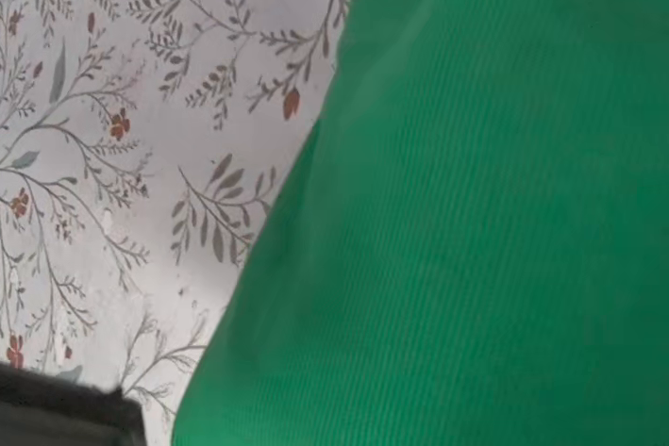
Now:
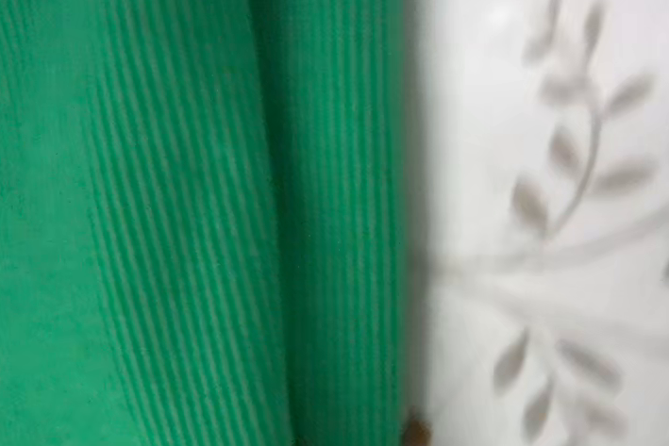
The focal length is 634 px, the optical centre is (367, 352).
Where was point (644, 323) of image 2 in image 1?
out of view
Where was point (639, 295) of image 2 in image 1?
out of view
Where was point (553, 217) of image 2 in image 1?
out of view
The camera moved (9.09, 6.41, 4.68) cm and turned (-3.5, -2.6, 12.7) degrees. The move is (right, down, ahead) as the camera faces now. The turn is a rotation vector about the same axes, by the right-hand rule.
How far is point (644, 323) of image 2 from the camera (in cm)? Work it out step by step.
Same point in image 1: out of view, so can't triangulate
Depth ≈ 7.3 cm
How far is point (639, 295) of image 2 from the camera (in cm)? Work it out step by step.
Same point in image 1: out of view, so can't triangulate
Depth ≈ 7.3 cm
